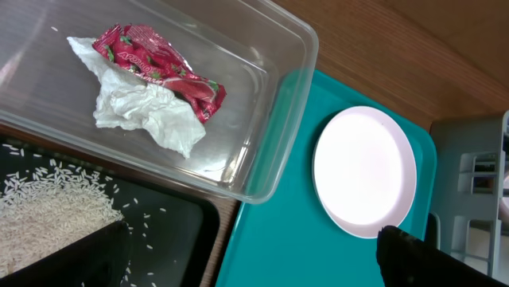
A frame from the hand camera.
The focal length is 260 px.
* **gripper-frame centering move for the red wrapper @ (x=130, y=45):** Left by 12 centimeters; up by 5 centimeters.
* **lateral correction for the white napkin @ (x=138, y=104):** Left.
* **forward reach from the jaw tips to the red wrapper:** 20 centimeters.
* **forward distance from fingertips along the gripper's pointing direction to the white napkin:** 18 centimeters.
